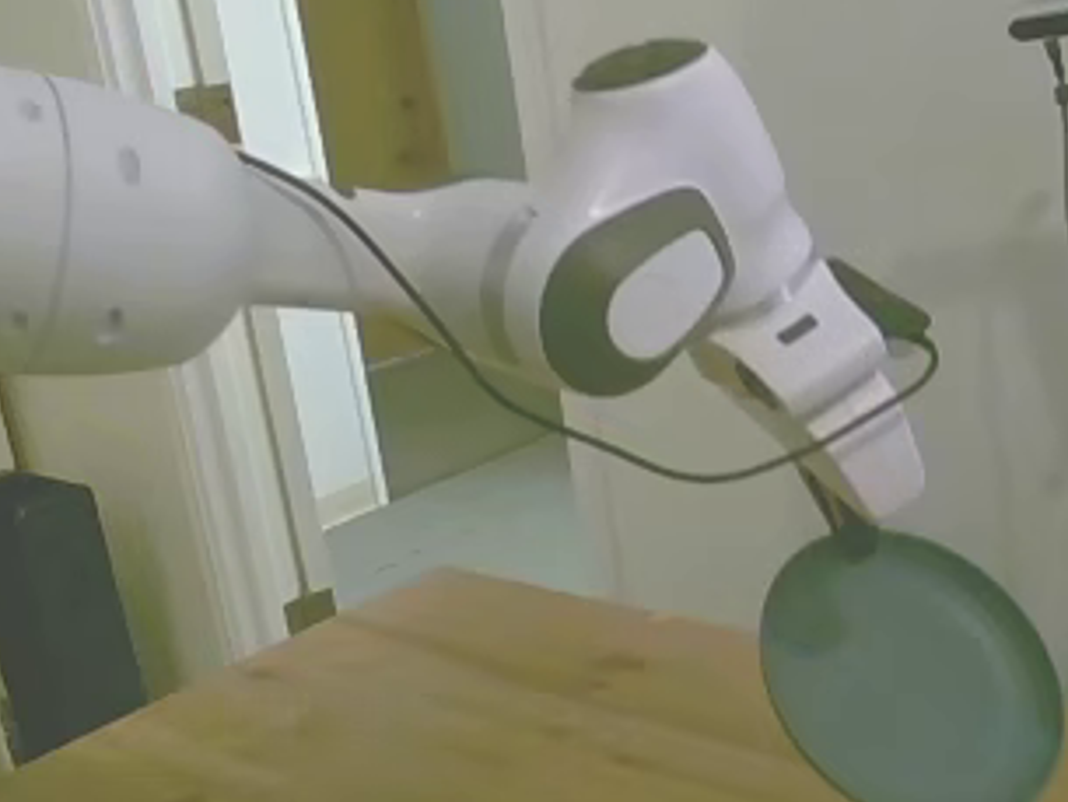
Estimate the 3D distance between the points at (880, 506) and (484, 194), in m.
0.256
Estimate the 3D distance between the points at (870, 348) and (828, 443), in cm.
5.1
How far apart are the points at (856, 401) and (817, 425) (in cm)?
2.3
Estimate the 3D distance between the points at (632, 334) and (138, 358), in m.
0.219
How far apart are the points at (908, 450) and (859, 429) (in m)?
0.031
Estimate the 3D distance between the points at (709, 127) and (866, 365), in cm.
14.1
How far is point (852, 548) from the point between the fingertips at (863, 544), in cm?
1.7
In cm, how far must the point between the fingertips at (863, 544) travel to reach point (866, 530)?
2.0
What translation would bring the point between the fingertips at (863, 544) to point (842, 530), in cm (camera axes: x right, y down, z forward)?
-1.7, -1.1, -2.7
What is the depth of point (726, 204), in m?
0.663
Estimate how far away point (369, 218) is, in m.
0.672
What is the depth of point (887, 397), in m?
0.691
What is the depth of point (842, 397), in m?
0.692
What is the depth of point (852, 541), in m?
0.833
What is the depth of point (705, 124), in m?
0.646
